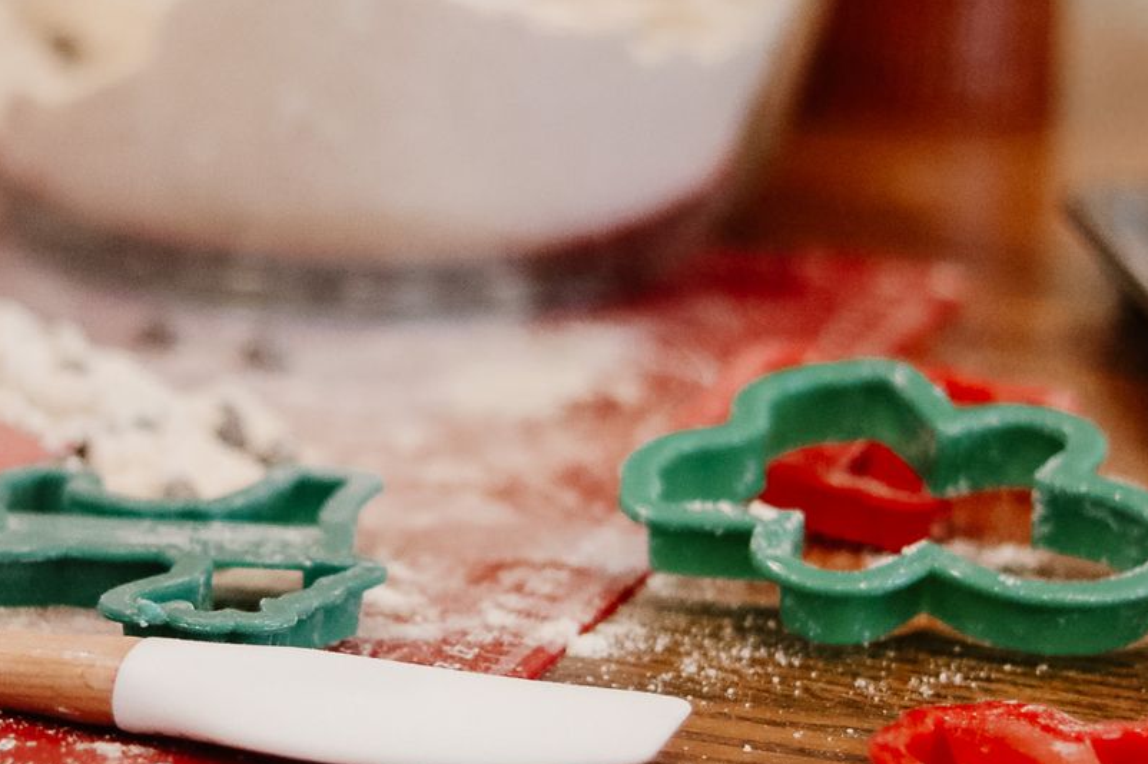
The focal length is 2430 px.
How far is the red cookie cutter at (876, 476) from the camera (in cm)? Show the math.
Edges: (762, 491), (1028, 491)
True size across the view ≈ 6.8 cm
Apparent size = 1028 − 762 = 266 px
Distance = focal length × true size / apparent size = 2430 × 6.8 / 266 = 62.1 cm
